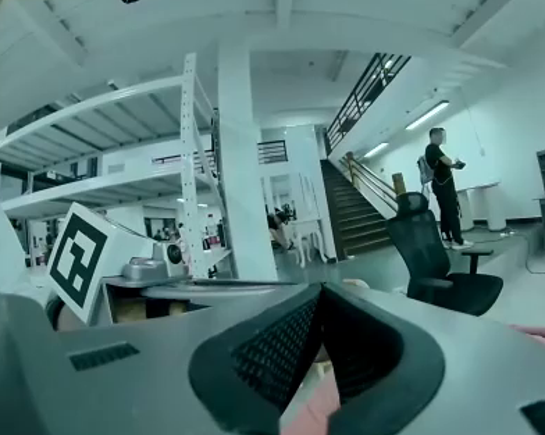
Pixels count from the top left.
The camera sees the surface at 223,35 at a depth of 1357 mm.
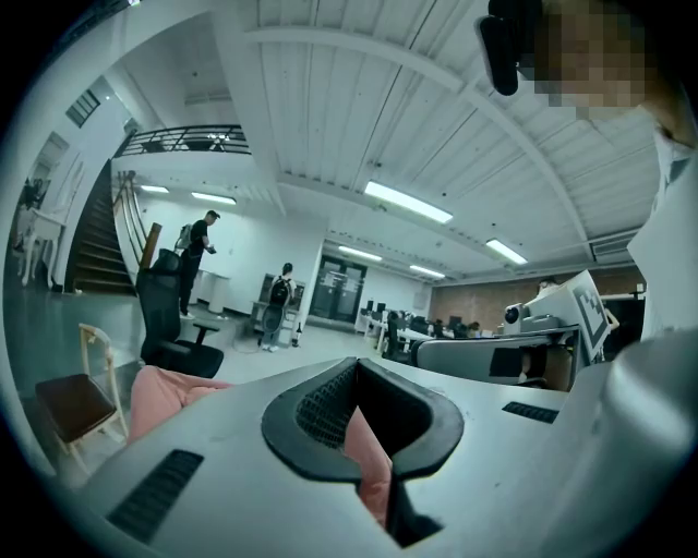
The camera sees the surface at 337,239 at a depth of 4349 mm.
